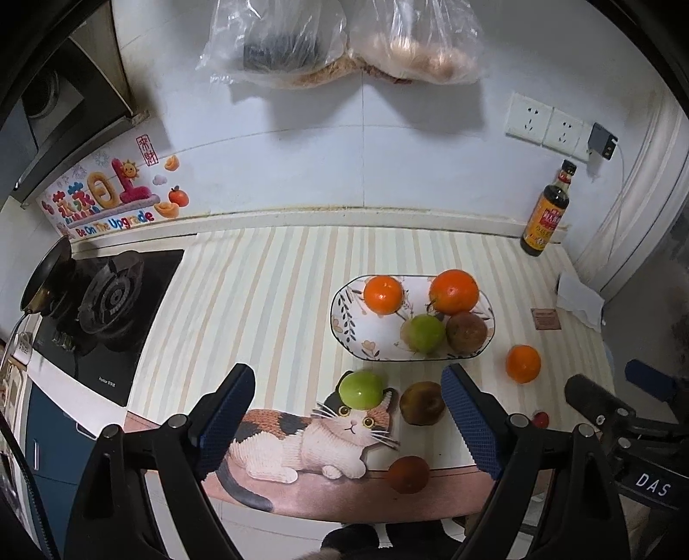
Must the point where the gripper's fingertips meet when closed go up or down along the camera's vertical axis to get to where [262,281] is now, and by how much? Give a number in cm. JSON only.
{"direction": "up", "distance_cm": 5.7}

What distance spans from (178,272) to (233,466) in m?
0.436

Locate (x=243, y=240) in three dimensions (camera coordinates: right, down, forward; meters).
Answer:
(-0.236, -0.120, 0.568)

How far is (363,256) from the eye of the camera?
522 mm

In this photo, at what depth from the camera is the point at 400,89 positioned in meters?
0.326

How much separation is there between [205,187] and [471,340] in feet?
1.991

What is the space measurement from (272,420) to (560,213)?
0.659m

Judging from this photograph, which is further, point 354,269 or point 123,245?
point 123,245

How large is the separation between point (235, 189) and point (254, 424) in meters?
0.468

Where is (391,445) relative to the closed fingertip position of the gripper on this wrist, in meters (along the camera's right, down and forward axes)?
(0.063, 0.181, 0.193)

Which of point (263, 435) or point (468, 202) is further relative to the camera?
point (468, 202)

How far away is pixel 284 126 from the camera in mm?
393

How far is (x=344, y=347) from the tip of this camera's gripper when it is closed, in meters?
0.258

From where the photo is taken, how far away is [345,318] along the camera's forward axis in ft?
1.412

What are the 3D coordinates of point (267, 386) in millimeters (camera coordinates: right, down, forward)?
(-124, 146, 381)

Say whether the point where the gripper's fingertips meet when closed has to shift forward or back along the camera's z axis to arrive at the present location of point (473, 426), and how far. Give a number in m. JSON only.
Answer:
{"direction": "back", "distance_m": 0.052}

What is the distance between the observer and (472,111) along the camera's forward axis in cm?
33.6

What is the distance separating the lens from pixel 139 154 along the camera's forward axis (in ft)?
1.312

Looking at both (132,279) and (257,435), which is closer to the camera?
(257,435)

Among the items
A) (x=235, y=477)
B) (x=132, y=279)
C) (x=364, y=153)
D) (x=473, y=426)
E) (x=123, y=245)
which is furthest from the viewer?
(x=123, y=245)

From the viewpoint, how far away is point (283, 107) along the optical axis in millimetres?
362

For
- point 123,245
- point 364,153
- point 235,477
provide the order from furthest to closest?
point 123,245
point 364,153
point 235,477

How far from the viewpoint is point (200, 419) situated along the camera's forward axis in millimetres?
72

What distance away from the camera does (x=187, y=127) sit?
0.372 m

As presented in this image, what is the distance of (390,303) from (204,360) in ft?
1.094

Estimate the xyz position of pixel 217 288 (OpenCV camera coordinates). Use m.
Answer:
(-0.262, -0.007, 0.493)

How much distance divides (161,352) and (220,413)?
46.5cm
